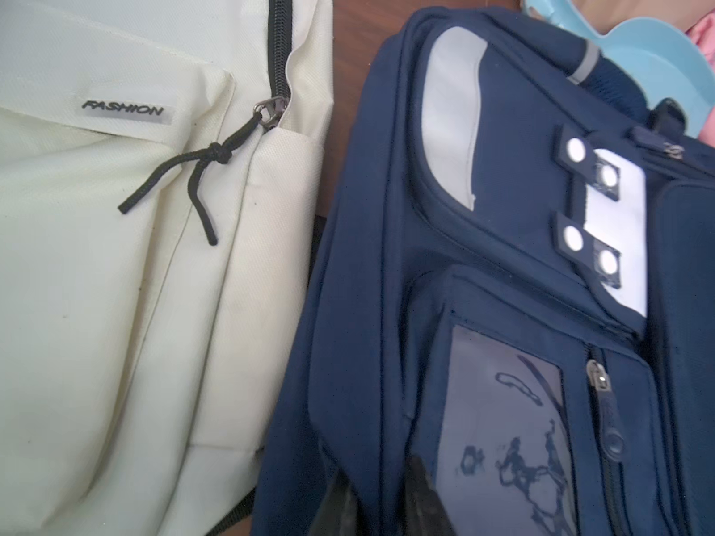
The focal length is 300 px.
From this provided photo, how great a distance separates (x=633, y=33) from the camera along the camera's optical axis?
0.254 metres

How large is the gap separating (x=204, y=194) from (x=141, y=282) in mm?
46

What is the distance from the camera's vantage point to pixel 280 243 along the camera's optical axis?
148mm

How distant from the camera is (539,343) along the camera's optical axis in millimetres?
135

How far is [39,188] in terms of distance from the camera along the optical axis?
0.445ft

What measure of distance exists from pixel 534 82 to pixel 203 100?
195mm

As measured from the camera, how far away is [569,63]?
0.199 m

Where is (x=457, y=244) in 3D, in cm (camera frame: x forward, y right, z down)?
(14.3, 4.9, -1.0)

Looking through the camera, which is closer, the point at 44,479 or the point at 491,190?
the point at 44,479

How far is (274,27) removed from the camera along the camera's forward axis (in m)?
0.191

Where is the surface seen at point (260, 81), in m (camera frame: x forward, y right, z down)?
(0.180, -0.056, -0.100)

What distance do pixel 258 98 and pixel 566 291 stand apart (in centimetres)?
19.3

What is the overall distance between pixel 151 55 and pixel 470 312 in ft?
0.670

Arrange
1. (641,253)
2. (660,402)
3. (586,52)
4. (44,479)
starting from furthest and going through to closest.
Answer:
(586,52) → (641,253) → (660,402) → (44,479)

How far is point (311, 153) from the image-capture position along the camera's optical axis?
0.539ft

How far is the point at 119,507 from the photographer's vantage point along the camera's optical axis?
0.374ft

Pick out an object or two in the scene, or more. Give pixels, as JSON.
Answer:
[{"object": "clear window pocket", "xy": [504, 417]}]

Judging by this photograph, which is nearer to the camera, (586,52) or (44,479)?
(44,479)
